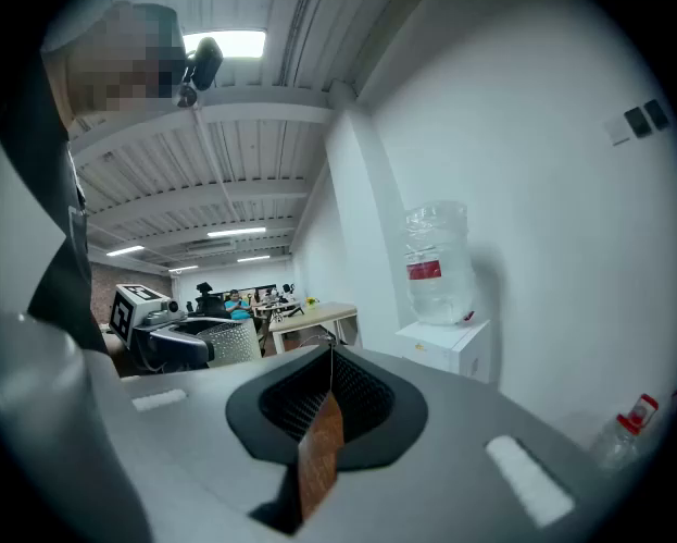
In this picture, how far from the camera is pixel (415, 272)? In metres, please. 0.59 meters
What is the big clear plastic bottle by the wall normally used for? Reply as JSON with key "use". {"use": "holding drinking water"}
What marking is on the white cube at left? black-and-white square marker pattern
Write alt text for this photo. Fisheye view from a gripper in a white-walled room with a metal-beamed ceiling, with a person close by on the left.
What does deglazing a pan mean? loosening browned bits with liquid
